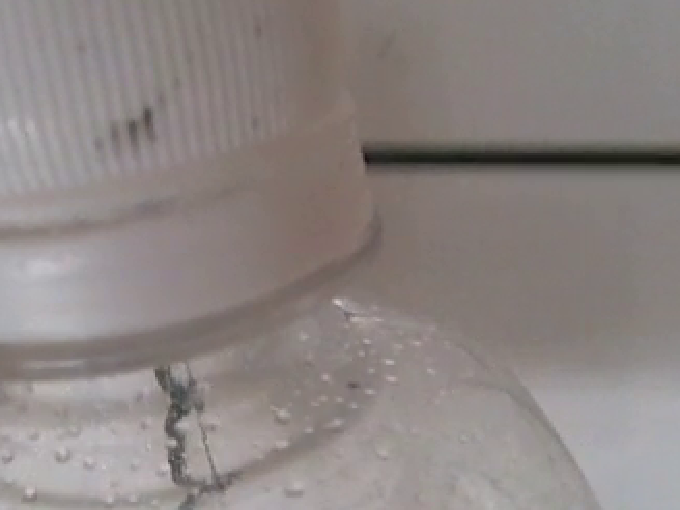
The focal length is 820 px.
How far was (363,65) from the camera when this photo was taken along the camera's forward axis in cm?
14.8

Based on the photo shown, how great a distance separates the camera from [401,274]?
0.499 ft

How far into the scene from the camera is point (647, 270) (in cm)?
15.5

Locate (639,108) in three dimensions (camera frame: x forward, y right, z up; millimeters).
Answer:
(152, 52, 26)

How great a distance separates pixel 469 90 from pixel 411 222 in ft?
0.08

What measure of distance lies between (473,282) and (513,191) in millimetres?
18

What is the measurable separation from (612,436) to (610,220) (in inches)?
1.56

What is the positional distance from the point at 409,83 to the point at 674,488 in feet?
0.29

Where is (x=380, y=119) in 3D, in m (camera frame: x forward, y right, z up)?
(0.149, 0.007, 0.024)

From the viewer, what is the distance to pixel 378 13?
147 mm

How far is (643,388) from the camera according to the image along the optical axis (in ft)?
0.52

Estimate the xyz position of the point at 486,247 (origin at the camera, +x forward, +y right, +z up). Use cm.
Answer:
(15.3, 2.6, 0.1)

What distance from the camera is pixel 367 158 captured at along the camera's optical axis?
150 mm

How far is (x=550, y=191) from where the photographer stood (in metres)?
0.15

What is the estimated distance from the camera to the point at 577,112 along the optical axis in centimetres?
15.1

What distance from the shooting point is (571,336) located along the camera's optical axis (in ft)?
0.51
